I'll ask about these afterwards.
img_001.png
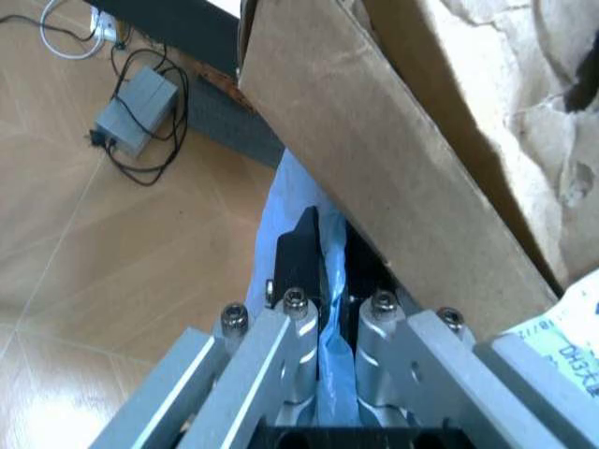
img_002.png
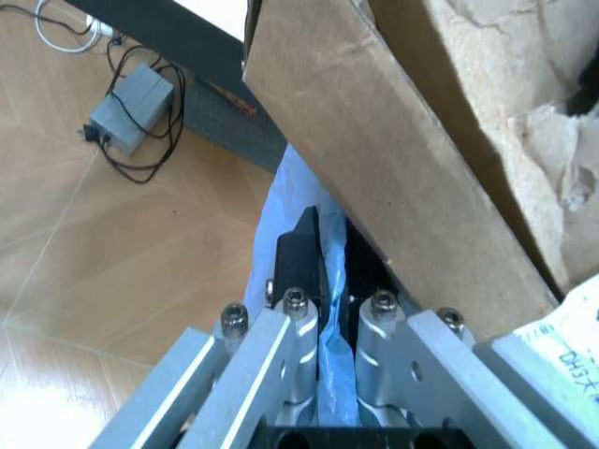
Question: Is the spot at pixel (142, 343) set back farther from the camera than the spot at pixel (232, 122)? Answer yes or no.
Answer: No.

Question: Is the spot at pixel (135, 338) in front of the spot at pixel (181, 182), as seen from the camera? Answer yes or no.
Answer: Yes.

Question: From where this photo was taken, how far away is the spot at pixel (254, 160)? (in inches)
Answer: 42.9

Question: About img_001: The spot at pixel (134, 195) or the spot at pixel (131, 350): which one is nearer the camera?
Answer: spot at pixel (131, 350)

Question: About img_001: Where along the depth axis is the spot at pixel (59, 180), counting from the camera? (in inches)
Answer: 33.1

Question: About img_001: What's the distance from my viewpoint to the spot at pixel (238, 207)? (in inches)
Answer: 39.6

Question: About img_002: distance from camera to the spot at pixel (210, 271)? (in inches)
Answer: 35.5

